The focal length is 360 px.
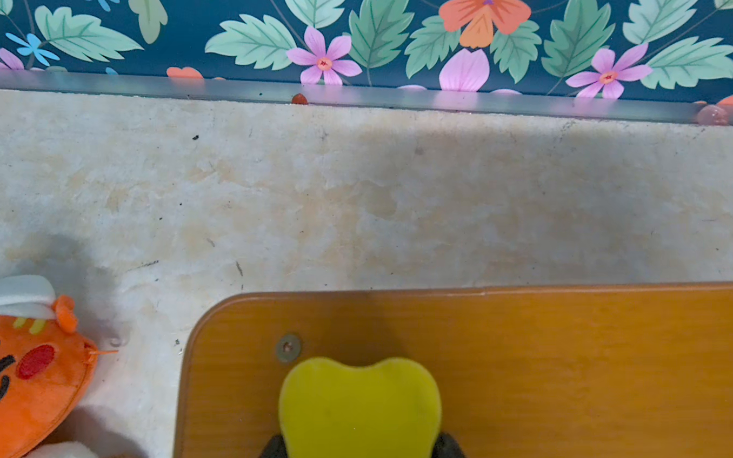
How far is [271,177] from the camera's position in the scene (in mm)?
287

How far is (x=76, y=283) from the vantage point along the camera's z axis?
25.5cm

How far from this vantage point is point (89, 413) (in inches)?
8.91

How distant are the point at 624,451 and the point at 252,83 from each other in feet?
1.12

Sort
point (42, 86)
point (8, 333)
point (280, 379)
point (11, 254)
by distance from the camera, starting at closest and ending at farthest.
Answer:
point (280, 379) → point (8, 333) → point (11, 254) → point (42, 86)

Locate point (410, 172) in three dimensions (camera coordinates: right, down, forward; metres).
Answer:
(0.034, -0.041, 0.291)

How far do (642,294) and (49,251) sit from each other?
1.155ft

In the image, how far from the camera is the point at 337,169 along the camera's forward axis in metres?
0.29

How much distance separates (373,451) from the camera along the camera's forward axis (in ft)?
0.23

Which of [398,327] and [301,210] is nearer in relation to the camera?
[398,327]

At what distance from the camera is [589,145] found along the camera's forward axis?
30.4 cm

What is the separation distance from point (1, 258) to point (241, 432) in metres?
0.28

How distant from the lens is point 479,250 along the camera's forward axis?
269mm

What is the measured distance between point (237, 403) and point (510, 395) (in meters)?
0.08

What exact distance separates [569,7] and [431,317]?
28.0cm

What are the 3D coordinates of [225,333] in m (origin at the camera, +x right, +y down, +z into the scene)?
(-0.042, 0.029, 0.105)

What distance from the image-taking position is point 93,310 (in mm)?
249

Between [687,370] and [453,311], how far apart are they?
0.228 ft

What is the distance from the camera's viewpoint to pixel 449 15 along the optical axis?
286 millimetres

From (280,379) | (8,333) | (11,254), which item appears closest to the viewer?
(280,379)

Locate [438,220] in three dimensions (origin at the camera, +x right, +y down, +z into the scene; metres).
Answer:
(0.054, -0.005, 0.277)

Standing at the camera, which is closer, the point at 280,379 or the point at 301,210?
the point at 280,379

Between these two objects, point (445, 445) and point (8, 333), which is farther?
point (8, 333)
